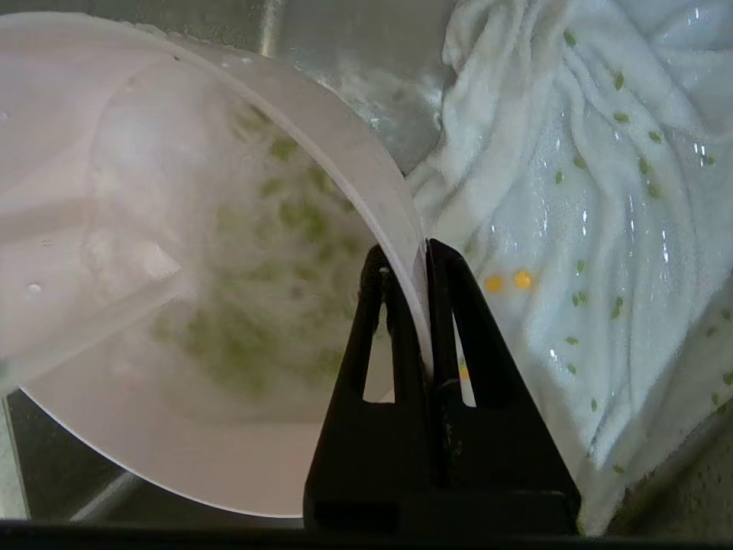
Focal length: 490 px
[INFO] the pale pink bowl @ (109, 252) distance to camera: 21 cm
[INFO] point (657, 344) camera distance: 30 cm
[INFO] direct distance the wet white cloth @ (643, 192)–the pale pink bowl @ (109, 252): 27 cm
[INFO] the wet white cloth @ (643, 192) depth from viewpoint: 27 cm
